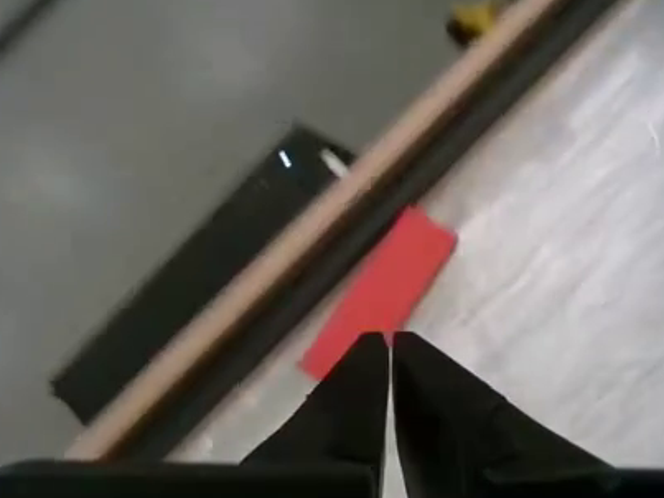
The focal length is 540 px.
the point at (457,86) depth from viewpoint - 27.6 cm.
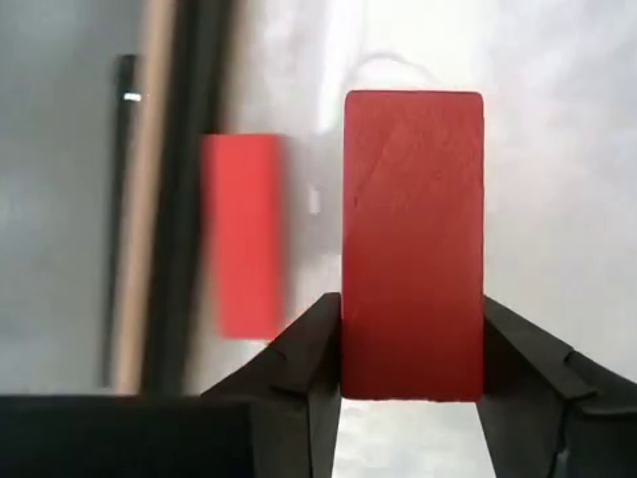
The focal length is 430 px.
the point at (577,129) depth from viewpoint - 18.3 cm.
